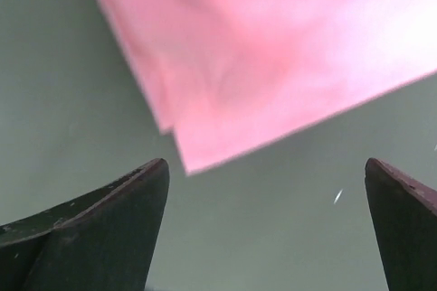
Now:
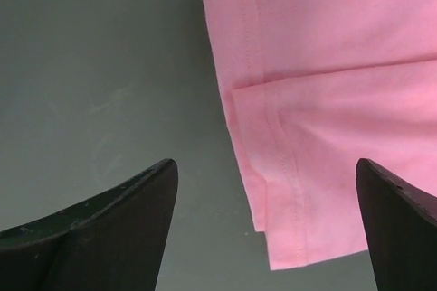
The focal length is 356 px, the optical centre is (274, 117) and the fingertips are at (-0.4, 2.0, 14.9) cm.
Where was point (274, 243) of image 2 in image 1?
[185, 138]
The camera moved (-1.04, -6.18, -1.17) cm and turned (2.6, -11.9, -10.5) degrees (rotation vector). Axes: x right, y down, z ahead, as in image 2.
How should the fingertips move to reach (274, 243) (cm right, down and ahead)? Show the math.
Same point in image 1: (185, 138)
Lens distortion: small
Without the rotation = (185, 138) rotated by (-2.6, 11.9, 10.5) degrees = (256, 144)
Parallax in y = 144 - 243 = -99 px
Pixels from centre = 144 - 117 = 27 px
Depth = (focal length * move down - pixels from centre * move ahead) / parallax = (356 * (-6.18) - 27 * (-1.17)) / (-99) = (-2200.08 - (-31.59)) / (-99) = -2168.49 / (-99) = 21.9 cm
Right of the camera = (x - centre x) * depth / focal length = (274 - 274) * 21.9 / 356 = 0.0 cm
Down from the camera = (y - centre y) * depth / focal length = (243 - 117) * 21.9 / 356 = 7.8 cm
From the fingertips = (right, down, depth) - fingertips = (0.0, 7.8, 21.9) - (-0.4, 2.0, 14.9) = (0.4, 5.8, 7.0) cm
Would closing now pinch that exact spot? no
